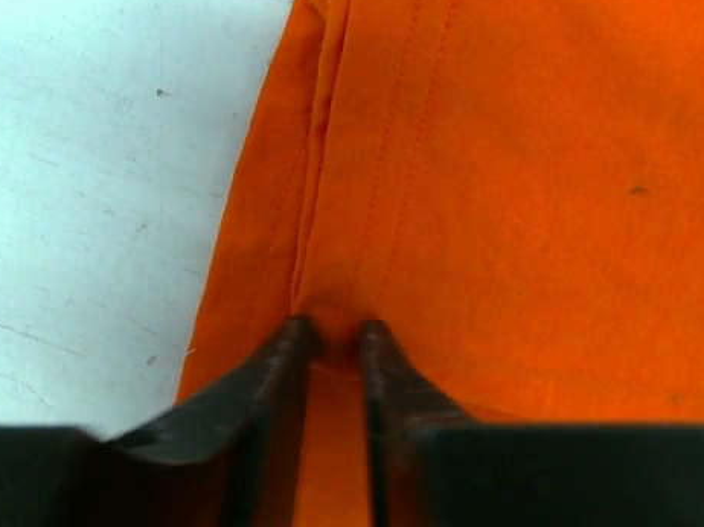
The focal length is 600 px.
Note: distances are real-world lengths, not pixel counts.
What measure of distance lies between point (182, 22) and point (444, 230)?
0.262 ft

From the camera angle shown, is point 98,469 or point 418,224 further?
point 418,224

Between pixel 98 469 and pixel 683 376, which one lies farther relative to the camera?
pixel 683 376

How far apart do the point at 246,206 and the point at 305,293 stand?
1.01 inches

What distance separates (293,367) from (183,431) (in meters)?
0.052

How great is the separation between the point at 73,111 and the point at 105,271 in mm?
41

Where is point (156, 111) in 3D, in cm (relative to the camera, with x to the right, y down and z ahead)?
(-4.8, -3.7, 14.7)

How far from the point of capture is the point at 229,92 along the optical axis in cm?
14.4

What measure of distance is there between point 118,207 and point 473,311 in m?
0.093

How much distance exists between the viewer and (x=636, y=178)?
14.0 cm

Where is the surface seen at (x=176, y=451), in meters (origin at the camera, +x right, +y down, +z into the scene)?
(-0.020, 0.022, 0.068)

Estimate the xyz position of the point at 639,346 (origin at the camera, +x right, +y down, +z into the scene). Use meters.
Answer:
(0.071, 0.020, 0.146)

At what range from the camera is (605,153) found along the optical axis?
13.9 cm

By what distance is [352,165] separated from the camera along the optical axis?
14.1 centimetres

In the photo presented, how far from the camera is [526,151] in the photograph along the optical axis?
0.461ft

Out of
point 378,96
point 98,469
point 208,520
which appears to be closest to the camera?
point 98,469

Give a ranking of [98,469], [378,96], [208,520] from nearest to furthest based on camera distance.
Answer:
1. [98,469]
2. [208,520]
3. [378,96]

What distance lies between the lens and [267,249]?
0.148m

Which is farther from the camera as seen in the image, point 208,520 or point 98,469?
point 208,520

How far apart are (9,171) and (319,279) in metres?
0.085

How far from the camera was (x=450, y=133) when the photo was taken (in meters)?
0.140

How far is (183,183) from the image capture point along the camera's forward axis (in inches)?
5.90

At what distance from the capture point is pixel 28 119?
15.0 centimetres
